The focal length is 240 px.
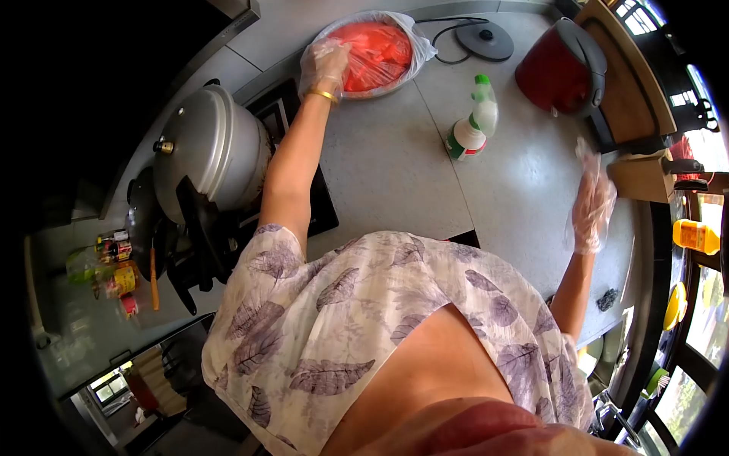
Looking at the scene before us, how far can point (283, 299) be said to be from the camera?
7.64 inches

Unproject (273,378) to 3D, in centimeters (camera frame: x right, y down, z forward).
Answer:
(-6.7, 10.4, 13.3)

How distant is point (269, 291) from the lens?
183mm

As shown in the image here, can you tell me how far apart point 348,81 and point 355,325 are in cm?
40.7

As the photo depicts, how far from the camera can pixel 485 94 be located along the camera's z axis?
25.3 cm

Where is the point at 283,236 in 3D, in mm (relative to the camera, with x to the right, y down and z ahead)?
(-92, 8, 257)

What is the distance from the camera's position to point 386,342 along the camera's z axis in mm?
152

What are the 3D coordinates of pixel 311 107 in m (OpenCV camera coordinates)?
(-0.081, -0.181, 0.314)

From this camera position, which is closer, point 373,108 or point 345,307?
point 345,307

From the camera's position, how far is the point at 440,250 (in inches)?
10.65

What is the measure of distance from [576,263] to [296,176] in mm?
450

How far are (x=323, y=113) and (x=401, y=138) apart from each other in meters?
0.216

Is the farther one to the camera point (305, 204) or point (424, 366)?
point (305, 204)

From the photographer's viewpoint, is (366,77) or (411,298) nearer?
(411,298)

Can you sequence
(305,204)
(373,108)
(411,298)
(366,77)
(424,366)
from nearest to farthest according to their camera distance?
1. (424,366)
2. (411,298)
3. (305,204)
4. (366,77)
5. (373,108)

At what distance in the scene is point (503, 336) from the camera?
0.169m

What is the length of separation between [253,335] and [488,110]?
14.29 inches

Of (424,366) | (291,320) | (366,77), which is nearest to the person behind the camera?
(424,366)

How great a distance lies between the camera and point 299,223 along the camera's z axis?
31.4 cm

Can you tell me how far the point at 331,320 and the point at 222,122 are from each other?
1.134 feet

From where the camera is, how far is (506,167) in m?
0.442

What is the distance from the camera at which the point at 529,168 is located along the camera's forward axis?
1.409 feet

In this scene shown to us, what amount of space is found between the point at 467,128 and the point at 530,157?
0.224 m
